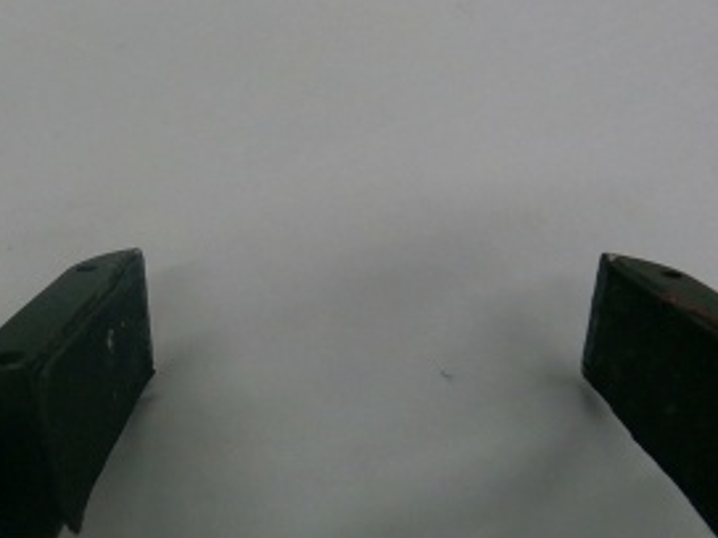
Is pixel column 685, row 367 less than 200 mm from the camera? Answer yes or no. Yes
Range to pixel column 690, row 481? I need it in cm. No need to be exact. 9 cm
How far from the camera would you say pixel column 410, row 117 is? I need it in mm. 170 mm
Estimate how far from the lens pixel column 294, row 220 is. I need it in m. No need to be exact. 0.15 m
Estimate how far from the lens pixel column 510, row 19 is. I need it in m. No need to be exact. 0.19 m
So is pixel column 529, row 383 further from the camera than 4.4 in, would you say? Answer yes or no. Yes
